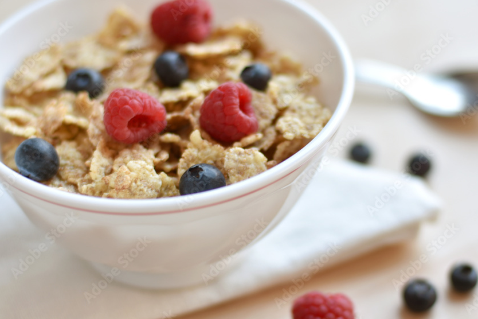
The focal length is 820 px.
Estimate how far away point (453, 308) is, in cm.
29.3
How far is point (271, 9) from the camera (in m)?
0.311
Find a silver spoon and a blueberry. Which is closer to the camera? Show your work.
Silver spoon: pixel (441, 86), depth: about 38.1 cm
Blueberry: pixel (36, 159), depth: about 25.3 cm
Depths: 25.3 < 38.1
Closer: blueberry
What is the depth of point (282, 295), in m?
0.296
